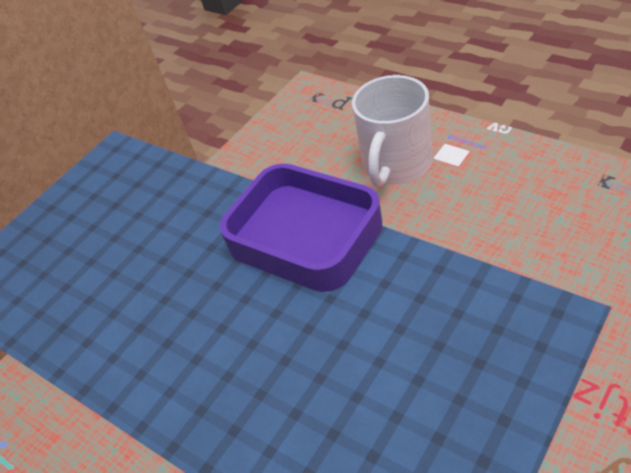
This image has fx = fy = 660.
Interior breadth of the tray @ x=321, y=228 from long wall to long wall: 0.101 metres
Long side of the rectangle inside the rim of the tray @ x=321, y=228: 0.129 metres
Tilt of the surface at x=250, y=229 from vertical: 90°
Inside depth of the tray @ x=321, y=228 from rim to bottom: 0.028 metres
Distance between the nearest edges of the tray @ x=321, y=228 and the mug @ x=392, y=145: 0.007 metres
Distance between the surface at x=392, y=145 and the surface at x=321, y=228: 0.110 metres
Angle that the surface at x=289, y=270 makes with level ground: 90°
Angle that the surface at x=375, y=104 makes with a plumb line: 0°
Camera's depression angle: 47°
